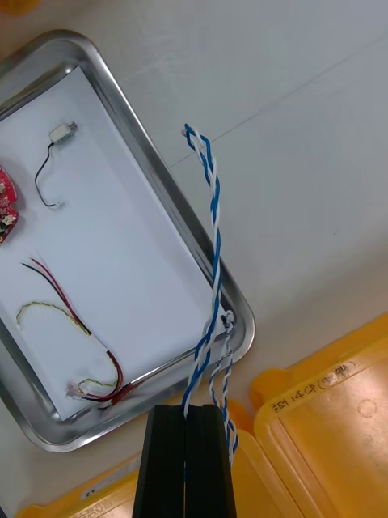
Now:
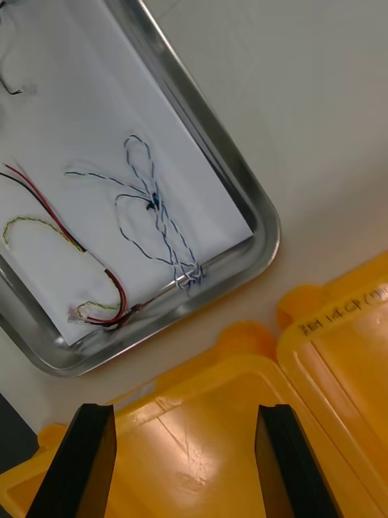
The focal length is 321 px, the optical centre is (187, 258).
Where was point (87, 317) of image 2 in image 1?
[87, 393]
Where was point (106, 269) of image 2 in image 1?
[108, 351]
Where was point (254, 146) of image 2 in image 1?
[234, 259]
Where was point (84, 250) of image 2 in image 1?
[90, 333]
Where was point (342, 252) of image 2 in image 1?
[300, 342]
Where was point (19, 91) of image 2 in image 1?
[54, 204]
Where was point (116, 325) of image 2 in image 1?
[111, 402]
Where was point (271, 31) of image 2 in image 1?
[248, 184]
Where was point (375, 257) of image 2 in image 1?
[325, 348]
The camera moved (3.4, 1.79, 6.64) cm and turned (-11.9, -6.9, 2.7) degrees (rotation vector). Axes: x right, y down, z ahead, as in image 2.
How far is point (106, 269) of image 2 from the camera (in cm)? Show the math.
In image 1: (108, 351)
Lens distortion: small
Without the rotation = (108, 351) rotated by (11.9, 6.9, -2.7) degrees = (153, 283)
Disparity in x = 153 - 106 = 47 px
Pixels from centre = 153 - 187 = -34 px
Depth = (focal length * move right - pixels from centre * move ahead) / disparity = (321 * 3.4 - (-34) * 6.64) / 47 = (1091.4 - (-225.76)) / 47 = 1317.16 / 47 = 28.0 cm
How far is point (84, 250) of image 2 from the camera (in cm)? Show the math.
In image 1: (90, 333)
Lens distortion: small
Without the rotation = (90, 333) rotated by (11.9, 6.9, -2.7) degrees = (135, 267)
Disparity in x = 135 - 84 = 51 px
Pixels from centre = 135 - 187 = -52 px
Depth = (focal length * move right - pixels from centre * move ahead) / disparity = (321 * 3.4 - (-52) * 6.64) / 51 = (1091.4 - (-345.28)) / 51 = 1436.68 / 51 = 28.2 cm
